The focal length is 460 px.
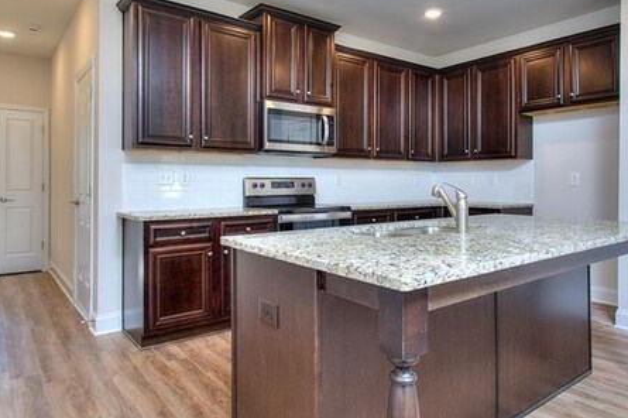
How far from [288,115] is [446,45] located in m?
2.32

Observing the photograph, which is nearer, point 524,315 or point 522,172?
point 524,315

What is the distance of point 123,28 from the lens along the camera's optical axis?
135 inches

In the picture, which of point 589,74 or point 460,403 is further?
point 589,74

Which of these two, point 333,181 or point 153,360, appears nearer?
point 153,360

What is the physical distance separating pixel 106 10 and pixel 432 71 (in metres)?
3.30

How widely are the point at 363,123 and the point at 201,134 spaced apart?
5.77 feet

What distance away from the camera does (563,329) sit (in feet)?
7.56

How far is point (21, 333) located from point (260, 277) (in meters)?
2.71

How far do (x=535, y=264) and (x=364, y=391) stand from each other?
70cm

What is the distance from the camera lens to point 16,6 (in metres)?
4.17

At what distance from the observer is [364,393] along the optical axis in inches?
60.1

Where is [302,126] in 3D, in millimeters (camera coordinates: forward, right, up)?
(3994, -90, 730)

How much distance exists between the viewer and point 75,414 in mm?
2321

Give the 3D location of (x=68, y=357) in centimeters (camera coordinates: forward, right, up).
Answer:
(305, -150, -91)

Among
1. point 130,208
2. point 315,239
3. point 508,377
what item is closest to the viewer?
point 315,239

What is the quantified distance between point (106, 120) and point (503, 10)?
3430 mm

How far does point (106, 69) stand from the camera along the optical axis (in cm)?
341

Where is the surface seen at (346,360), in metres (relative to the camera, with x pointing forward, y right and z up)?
(1.48, 0.11, -0.48)

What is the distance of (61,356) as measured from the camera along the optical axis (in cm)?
307

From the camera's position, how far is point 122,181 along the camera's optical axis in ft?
11.6

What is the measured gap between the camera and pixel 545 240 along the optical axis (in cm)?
162

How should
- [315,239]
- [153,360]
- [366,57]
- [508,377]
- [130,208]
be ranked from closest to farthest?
[315,239] → [508,377] → [153,360] → [130,208] → [366,57]
